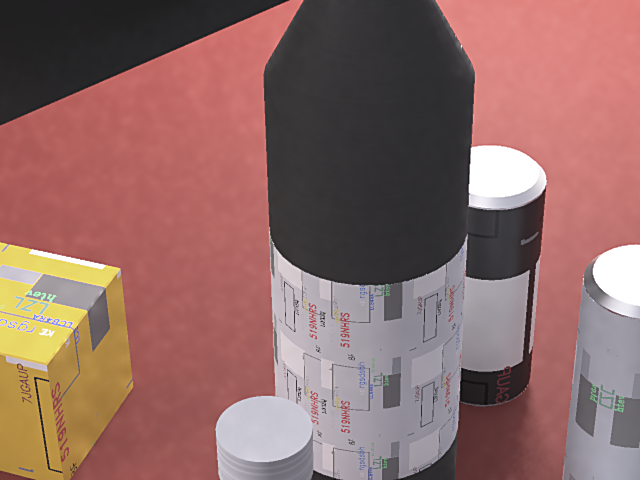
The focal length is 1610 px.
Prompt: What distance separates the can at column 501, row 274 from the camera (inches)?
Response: 31.2 in.

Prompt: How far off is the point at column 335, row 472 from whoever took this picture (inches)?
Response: 29.4 in.

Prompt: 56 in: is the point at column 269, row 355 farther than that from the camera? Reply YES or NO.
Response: NO.

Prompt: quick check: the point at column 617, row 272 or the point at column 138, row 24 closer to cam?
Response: The point at column 617, row 272.

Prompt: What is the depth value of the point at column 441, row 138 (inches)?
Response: 25.6 in.

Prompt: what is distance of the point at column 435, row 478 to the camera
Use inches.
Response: 30.1 in.

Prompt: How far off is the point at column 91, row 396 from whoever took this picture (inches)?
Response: 32.0 in.

